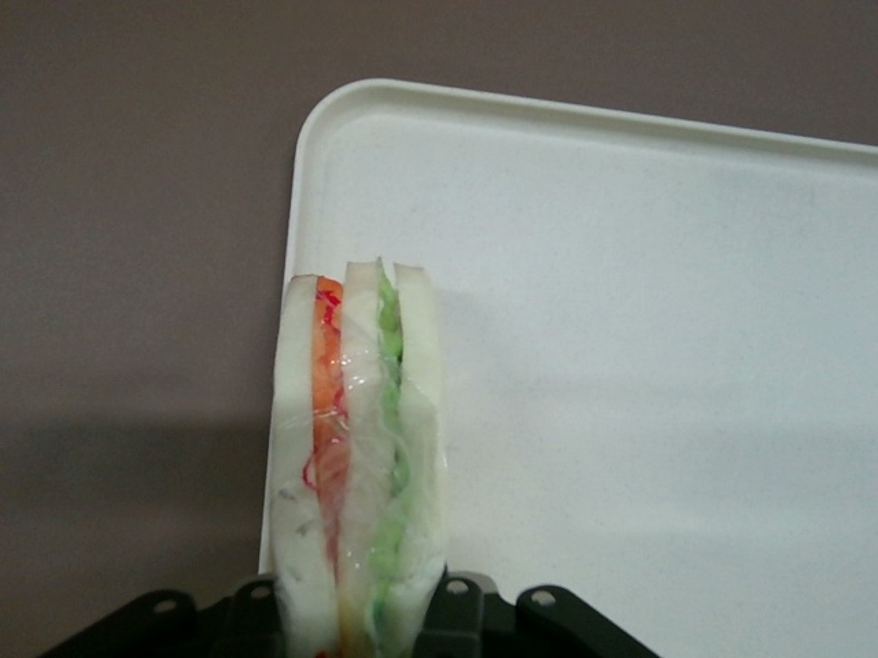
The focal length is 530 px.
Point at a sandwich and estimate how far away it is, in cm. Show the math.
Pixel: (358, 458)
Edges: (271, 461), (444, 458)
Apparent size = √((444 - 271)² + (461 - 458)²) = 173 px
Real size ≈ 3.9 cm
Distance from the camera = focal length × real size / apparent size = 530 × 3.9 / 173 = 11.9 cm
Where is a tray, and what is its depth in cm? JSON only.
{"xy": [656, 284], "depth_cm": 24.2}
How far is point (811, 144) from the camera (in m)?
0.254
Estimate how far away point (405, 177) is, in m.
0.231
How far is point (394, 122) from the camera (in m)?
0.233
